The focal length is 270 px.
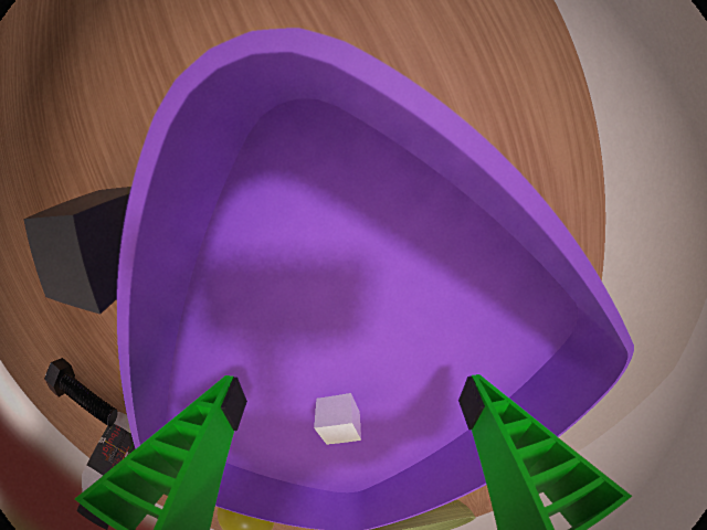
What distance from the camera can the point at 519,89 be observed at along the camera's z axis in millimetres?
71

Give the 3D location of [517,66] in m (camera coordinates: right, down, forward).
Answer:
(0.061, -0.074, 0.067)

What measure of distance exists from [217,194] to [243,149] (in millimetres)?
18

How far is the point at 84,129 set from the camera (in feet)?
0.216

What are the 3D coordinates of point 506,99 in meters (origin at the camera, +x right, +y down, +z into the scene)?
(0.056, -0.060, 0.073)

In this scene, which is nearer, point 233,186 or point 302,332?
point 233,186

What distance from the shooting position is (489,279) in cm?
10.0

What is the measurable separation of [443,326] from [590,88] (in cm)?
127.2

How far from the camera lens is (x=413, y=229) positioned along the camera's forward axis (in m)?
0.090

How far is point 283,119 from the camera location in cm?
7.4

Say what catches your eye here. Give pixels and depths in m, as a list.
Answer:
- tray (346,282): 0.098 m
- cube (337,419): 0.112 m
- bowl (435,517): 0.174 m
- bolt (84,393): 0.124 m
- block (80,247): 0.046 m

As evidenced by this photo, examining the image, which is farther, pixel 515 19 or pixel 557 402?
pixel 557 402

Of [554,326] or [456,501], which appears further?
[456,501]

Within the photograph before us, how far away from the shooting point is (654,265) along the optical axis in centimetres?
96.2

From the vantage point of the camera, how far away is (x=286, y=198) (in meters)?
0.084

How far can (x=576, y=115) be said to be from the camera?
73 mm

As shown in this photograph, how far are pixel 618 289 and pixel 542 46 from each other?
5.791ft

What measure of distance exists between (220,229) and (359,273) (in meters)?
0.053
